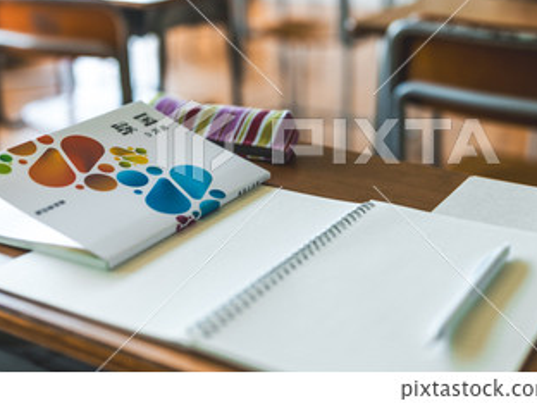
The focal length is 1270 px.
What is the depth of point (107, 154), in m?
0.985
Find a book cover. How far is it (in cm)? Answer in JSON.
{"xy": [112, 181], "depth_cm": 95.3}
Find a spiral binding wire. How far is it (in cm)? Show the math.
Position in the image: (274, 276)
Endpoints: (191, 333), (372, 202)
Apparent span = √((372 − 191)² + (333 − 202)²) = 223 px
Real span ≈ 14.2 cm
Distance from the camera = focal length × real span ÷ apparent span = 1270 × 14.2 ÷ 223 = 80.9 cm
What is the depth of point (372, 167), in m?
1.069
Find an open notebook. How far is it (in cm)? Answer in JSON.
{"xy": [319, 286], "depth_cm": 83.3}
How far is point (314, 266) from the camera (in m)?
0.861
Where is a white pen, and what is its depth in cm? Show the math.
Position in the image: (474, 290)
Endpoints: (438, 340), (506, 245)
Apparent span = √((506 − 438)² + (340 − 245)²) = 117 px
Real span ≈ 7.7 cm
Distance from the camera = focal length × real span ÷ apparent span = 1270 × 7.7 ÷ 117 = 83.6 cm
